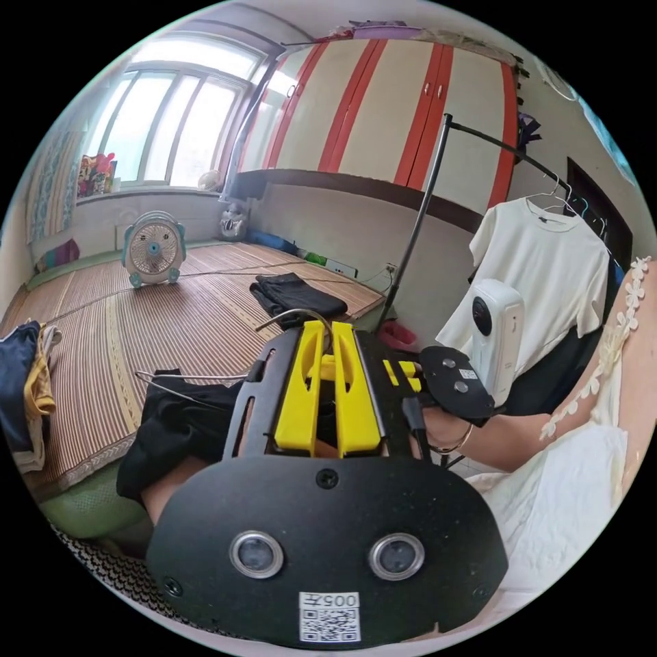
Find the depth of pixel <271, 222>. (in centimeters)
198.7
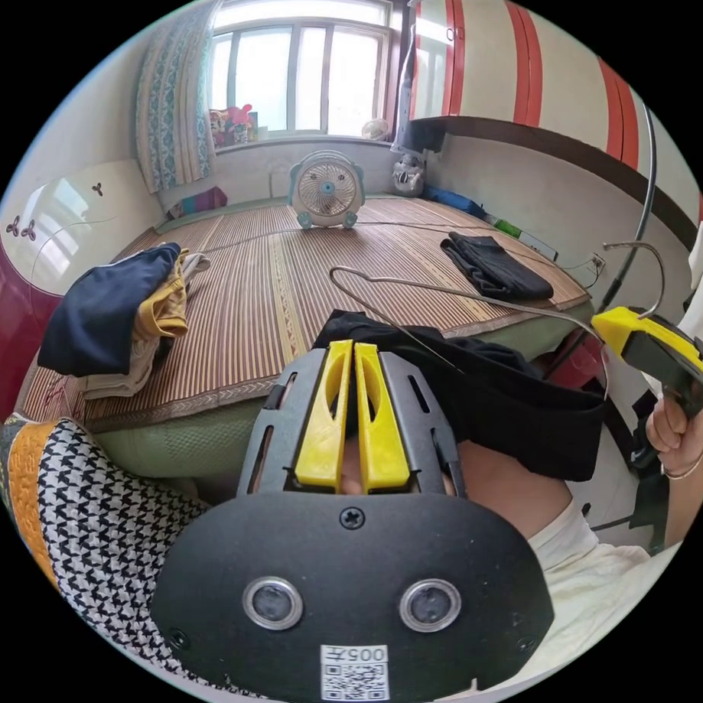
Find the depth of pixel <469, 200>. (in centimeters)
137.6
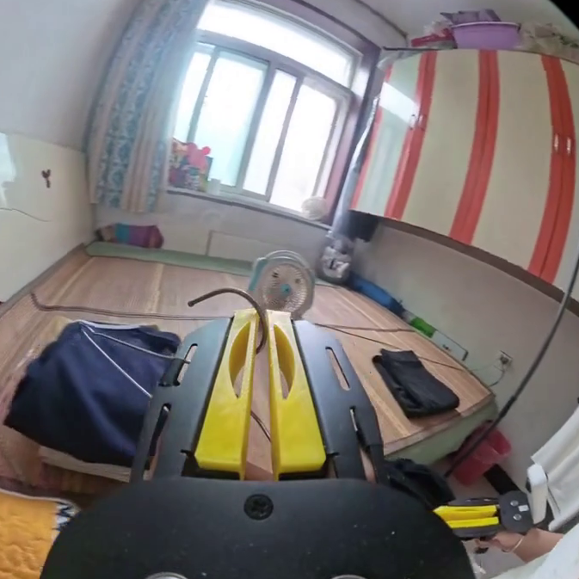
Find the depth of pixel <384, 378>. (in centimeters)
102.2
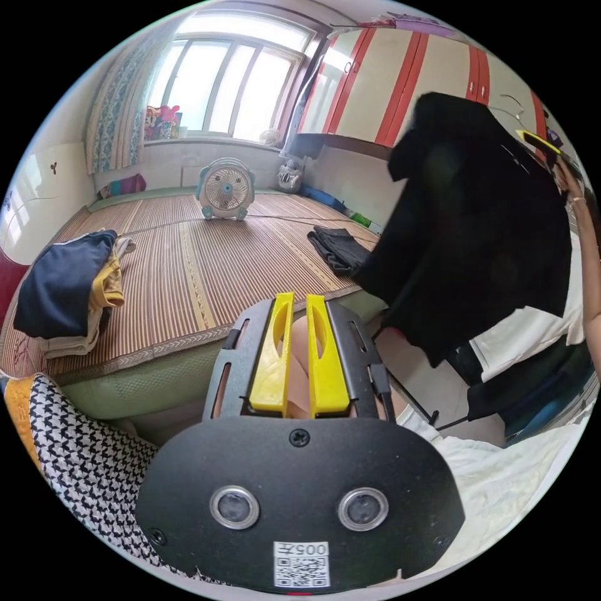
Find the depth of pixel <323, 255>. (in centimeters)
85.1
